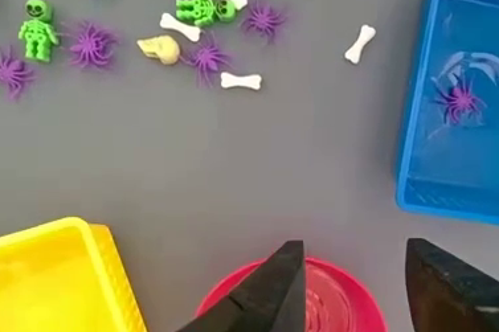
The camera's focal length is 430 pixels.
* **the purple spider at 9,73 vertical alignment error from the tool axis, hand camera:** Up: 3 cm.
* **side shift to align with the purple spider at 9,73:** Left: 19 cm.
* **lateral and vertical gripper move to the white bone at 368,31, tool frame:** Right: 2 cm, up: 6 cm.
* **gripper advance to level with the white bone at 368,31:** 19 cm.
